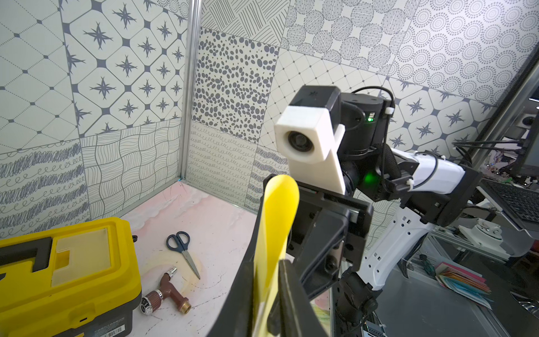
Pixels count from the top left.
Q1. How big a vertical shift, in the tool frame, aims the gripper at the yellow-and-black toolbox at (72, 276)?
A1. 19.1 cm down

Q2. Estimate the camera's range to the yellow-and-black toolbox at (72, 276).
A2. around 29.4 cm

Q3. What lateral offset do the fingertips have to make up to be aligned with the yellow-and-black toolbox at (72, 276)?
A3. 30.0 cm left

